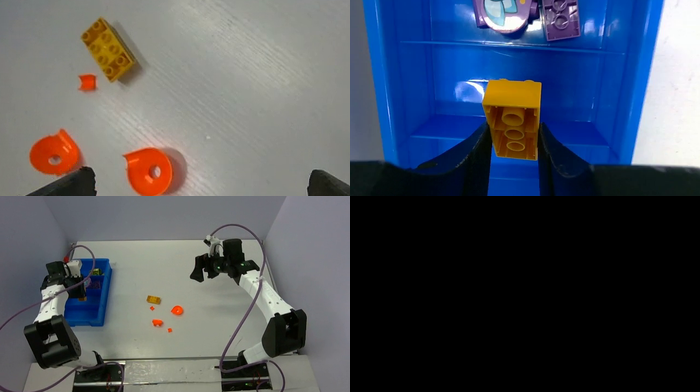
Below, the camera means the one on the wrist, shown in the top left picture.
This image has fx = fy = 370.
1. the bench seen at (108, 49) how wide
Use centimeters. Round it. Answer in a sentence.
The breadth of the bench seen at (108, 49) is about 3 cm.
